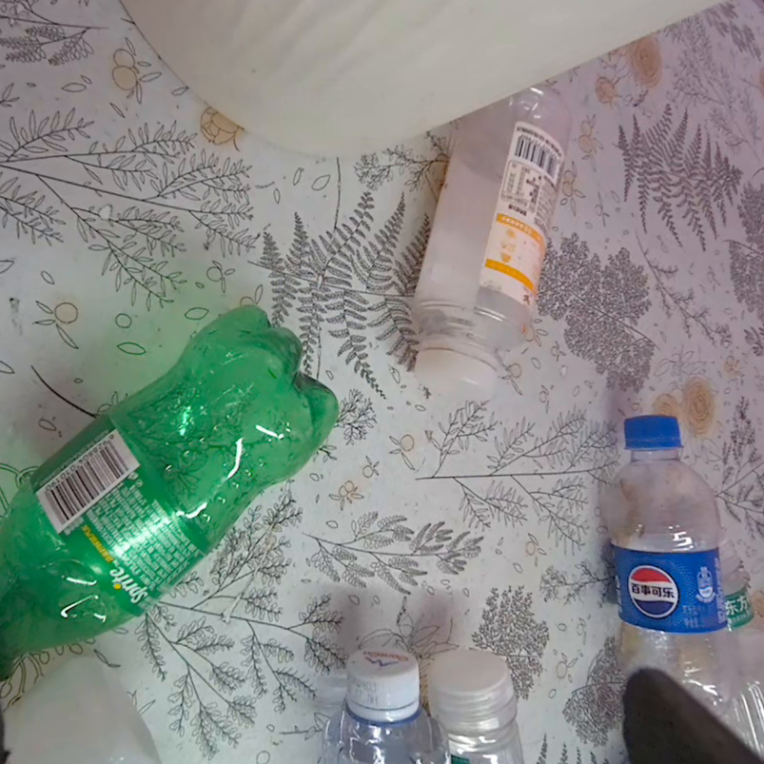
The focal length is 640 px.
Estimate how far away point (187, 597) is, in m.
0.275
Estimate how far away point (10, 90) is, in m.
0.251
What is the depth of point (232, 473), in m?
0.219
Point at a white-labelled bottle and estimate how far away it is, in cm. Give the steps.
Location: (499, 197)
Opposite edges: (431, 228), (544, 252)
Size in the image = √((544 − 431)² + (252 − 228)²) = 116 px
Actual size ≈ 5.6 cm
Depth = focal length × actual size ÷ size in the image = 640 × 5.6 ÷ 116 = 30.9 cm
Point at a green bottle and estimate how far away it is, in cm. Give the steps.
Location: (131, 502)
Opposite edges: (54, 454), (164, 591)
Size in the image = √((164 − 54)² + (591 − 454)²) = 176 px
Actual size ≈ 5.7 cm
Depth = focal length × actual size ÷ size in the image = 640 × 5.7 ÷ 176 = 20.7 cm
